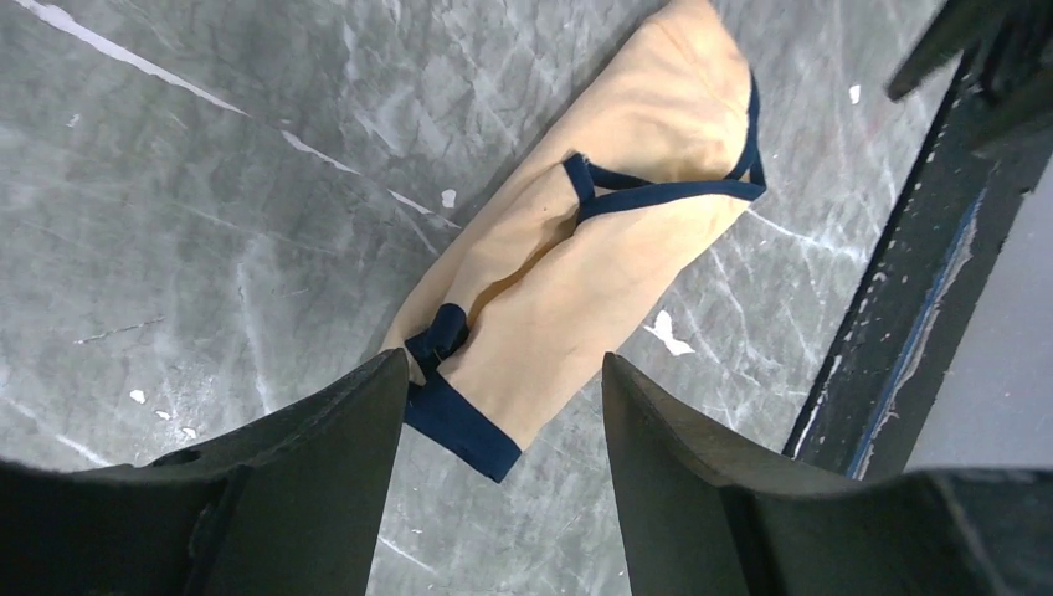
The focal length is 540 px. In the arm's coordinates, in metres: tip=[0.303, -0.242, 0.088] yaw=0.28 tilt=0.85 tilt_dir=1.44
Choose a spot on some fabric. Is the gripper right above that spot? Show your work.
Fabric: at (637, 180)
Spot straight below the gripper: (450, 332)
Offset right in the image ≈ 0.085 m
Offset up in the image ≈ 0.059 m
Image right, in the arm's axes = (cos(yaw), sin(yaw)) = (cos(0.28), sin(0.28)) = (0.961, 0.276)
Image up, in the arm's axes = (-sin(yaw), cos(yaw)) = (-0.276, 0.961)
Move = offset right × image right + offset up × image up = 0.085 × (0.961, 0.276) + 0.059 × (-0.276, 0.961) = (0.065, 0.080) m
Target = tip + move = (0.303, -0.242) + (0.065, 0.080) = (0.368, -0.162) m
Distance to move = √(0.065² + 0.080²) = 0.103 m
Lined up (within 0.02 m)? 0.103 ≥ 0.02, so no
